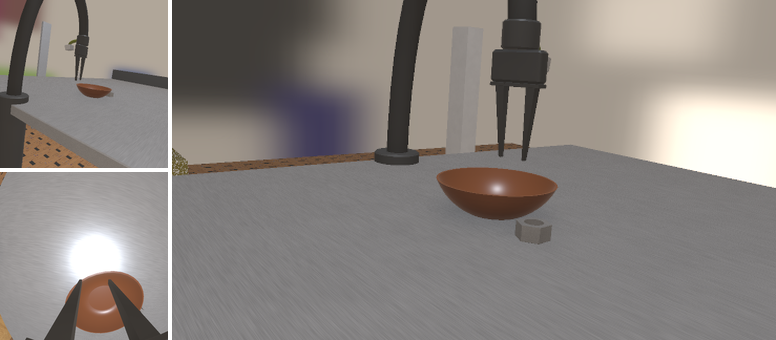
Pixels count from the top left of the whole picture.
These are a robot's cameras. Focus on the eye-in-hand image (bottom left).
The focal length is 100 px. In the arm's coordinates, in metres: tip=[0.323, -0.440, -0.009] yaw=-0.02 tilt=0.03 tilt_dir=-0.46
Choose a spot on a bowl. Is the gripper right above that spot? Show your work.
Bowl: pixel (102, 302)
Where the gripper would land: (94, 276)
Offset right in the picture ≈ 0.027 m
Offset up in the picture ≈ -0.085 m
Picture right, in the arm's axes = (cos(yaw), sin(yaw)) = (cos(-0.02), sin(-0.02)) = (1.000, -0.020)
Picture up, in the arm's axes = (-sin(yaw), cos(yaw)) = (0.020, 1.000)
Move = offset right × picture right + offset up × picture up = 0.027 × (1.000, -0.020) + (-0.085) × (0.020, 1.000) = (0.025, -0.086) m
Target = tip + move = (0.323, -0.440) + (0.025, -0.086) = (0.348, -0.526) m
Distance to move = √(0.025² + (-0.086)²) = 0.090 m
Lined up (within 0.02 m)? 0.090 ≥ 0.02, so no
